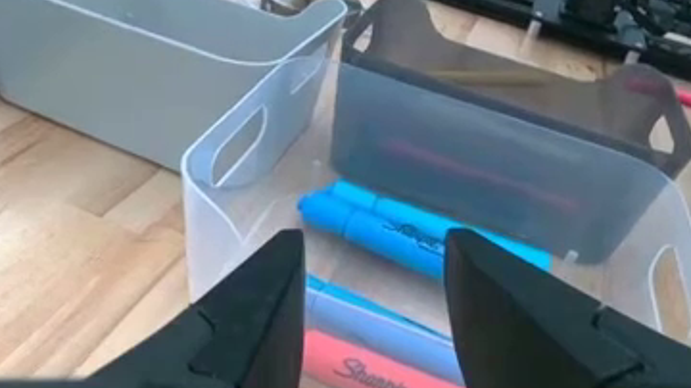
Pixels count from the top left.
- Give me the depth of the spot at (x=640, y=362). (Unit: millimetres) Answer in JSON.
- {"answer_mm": 64}
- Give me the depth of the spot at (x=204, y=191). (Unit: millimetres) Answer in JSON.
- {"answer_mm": 238}
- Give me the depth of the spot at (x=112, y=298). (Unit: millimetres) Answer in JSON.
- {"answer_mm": 264}
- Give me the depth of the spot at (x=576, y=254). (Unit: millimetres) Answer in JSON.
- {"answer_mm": 348}
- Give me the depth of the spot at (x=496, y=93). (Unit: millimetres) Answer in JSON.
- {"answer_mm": 436}
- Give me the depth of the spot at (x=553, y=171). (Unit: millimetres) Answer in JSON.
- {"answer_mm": 324}
